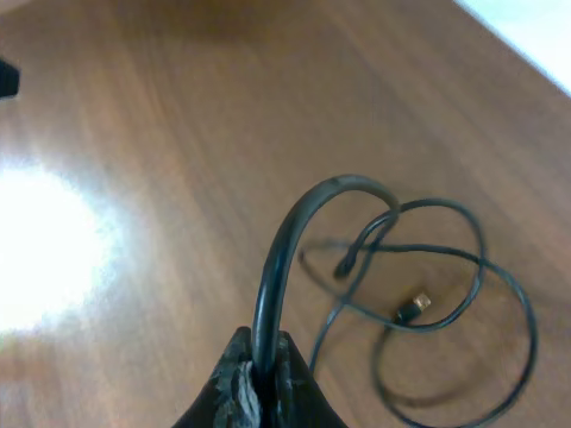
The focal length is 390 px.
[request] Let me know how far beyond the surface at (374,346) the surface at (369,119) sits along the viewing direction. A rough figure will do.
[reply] about 102mm
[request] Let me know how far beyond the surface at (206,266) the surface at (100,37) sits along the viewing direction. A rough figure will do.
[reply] about 181mm
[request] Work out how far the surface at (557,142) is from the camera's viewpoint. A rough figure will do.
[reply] about 420mm
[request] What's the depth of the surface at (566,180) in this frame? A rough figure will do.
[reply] about 402mm
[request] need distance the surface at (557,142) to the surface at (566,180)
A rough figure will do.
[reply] about 46mm
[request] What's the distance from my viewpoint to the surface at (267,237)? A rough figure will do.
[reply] about 421mm
